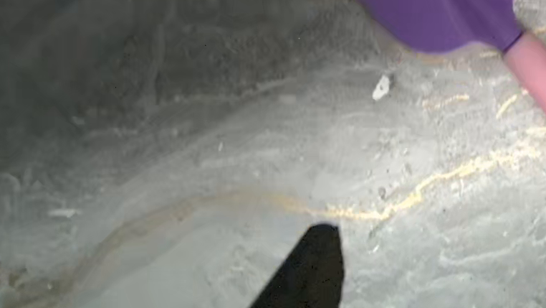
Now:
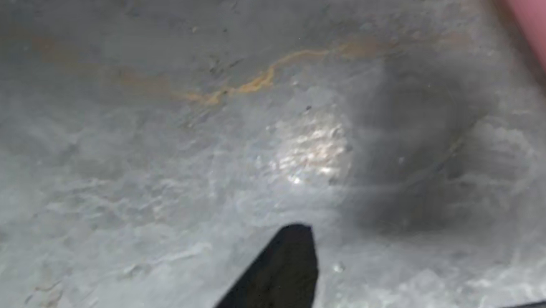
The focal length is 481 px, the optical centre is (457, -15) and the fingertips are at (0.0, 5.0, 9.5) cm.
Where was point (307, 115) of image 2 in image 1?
[443, 215]
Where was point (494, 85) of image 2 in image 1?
out of view
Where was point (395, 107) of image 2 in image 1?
[497, 201]
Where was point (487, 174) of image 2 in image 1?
out of view
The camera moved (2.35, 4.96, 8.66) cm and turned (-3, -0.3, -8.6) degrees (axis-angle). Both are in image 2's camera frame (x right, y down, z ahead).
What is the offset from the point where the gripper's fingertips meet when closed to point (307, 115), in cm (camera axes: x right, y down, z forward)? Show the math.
Same point in image 1: (443, 215)
Lens distortion: small
With the camera's turn undone = (443, 215) rotated by (3, 0.3, 8.6) degrees = (414, 180)
Parallax in x = 414 - 307 = 107 px
Pixels from centre = 414 - 457 = -43 px
Depth = (focal length * move right - pixels from centre * move ahead) / parallax = (481 * 2.35 - (-43) * 8.66) / 107 = (1130.35 - (-372.38)) / 107 = 1502.73 / 107 = 14.0 cm
Right of the camera ~ -4.4 cm
Down from the camera ~ 3.6 cm
From the fingertips = (right, down, depth) - fingertips = (-4.4, 3.6, 14.0) - (0.0, 5.0, 9.5) = (-4.4, -1.4, 4.5) cm
Between the fingers? no
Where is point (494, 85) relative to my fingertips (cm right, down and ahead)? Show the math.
Same point in image 1: out of view, so can't triangulate
Depth by eye ~ 13.7 cm
Right of the camera ~ 1.0 cm
Down from the camera ~ 2.7 cm
From the fingertips = (right, down, depth) - fingertips = (1.0, 2.7, 13.7) - (0.0, 5.0, 9.5) = (1.0, -2.3, 4.2) cm
Between the fingers? no
